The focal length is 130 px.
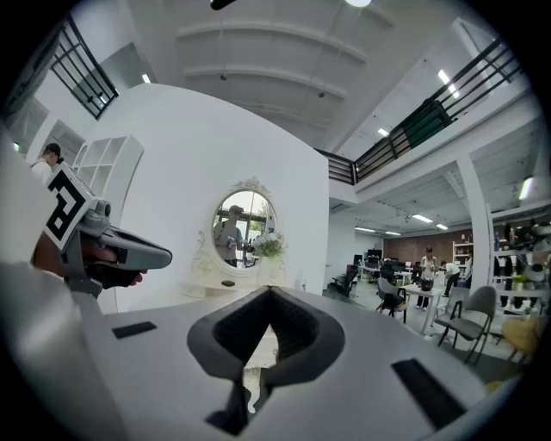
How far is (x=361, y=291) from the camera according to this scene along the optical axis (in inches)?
134.48

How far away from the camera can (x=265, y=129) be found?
1080 mm

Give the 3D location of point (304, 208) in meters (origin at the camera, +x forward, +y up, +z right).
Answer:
(1.034, 0.112, 0.265)

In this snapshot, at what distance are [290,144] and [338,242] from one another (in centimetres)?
369.9

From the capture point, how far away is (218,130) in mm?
952

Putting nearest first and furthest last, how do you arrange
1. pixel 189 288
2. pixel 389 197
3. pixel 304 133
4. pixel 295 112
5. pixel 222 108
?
pixel 189 288 < pixel 222 108 < pixel 389 197 < pixel 295 112 < pixel 304 133

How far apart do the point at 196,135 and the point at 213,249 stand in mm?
955

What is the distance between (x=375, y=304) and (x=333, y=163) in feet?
12.39

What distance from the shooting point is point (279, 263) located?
90.5 cm

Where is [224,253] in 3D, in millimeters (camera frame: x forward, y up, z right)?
(873, -218, -333)

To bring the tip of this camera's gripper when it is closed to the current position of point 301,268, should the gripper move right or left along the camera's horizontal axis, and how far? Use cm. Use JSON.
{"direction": "right", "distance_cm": 24.0}

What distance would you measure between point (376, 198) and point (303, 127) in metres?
3.38

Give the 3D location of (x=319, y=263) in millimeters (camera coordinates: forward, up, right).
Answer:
(1000, -337, 393)

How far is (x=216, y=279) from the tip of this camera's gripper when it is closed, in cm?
85.7

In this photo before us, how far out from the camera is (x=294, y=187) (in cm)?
103.8

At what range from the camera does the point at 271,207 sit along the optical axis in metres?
0.97

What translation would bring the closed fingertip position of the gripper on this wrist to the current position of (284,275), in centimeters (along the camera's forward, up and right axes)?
(78.8, -32.4, 9.9)

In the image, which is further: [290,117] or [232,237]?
[290,117]

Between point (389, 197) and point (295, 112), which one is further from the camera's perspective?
point (295, 112)

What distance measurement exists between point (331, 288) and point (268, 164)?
4.10m

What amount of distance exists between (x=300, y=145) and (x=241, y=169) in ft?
2.13

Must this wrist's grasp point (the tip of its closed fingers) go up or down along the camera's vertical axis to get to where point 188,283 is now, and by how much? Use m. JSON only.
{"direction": "down", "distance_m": 0.314}

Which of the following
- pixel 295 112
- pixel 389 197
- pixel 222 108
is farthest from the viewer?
pixel 295 112

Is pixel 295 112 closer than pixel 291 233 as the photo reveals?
No

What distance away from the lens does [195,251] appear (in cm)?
80.3

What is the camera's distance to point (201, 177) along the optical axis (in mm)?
867

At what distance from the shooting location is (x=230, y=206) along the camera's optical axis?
92.5 cm
